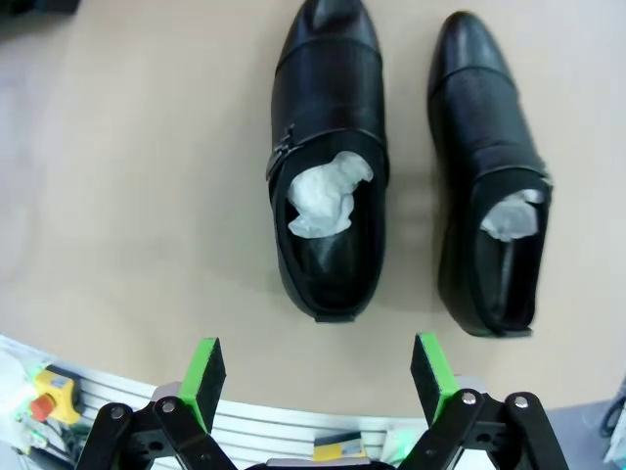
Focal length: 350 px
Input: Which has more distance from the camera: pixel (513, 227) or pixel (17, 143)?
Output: Pixel (17, 143)
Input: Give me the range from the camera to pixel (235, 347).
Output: 31.9 centimetres
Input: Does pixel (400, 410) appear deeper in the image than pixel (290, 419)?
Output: No
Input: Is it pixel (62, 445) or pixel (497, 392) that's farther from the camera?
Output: Pixel (62, 445)
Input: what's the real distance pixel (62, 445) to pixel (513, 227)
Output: 78.4 centimetres
